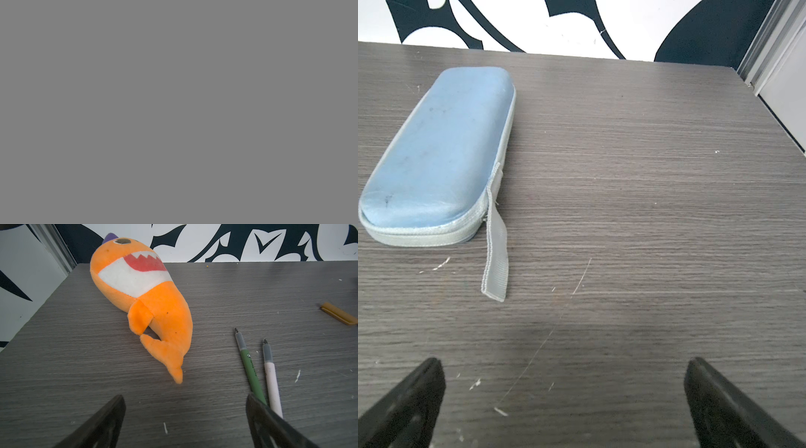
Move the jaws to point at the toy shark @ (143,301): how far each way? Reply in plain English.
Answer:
Slide 0.053m left and 0.044m up.
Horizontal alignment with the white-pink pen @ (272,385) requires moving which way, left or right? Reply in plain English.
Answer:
Hmm, right.
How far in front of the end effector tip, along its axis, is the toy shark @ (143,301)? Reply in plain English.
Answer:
Estimated 0.110m.
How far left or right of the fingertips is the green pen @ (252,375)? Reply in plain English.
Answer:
My estimate is 0.092m right.
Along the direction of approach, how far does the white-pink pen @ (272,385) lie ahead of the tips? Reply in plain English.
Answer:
Looks like 0.048m.
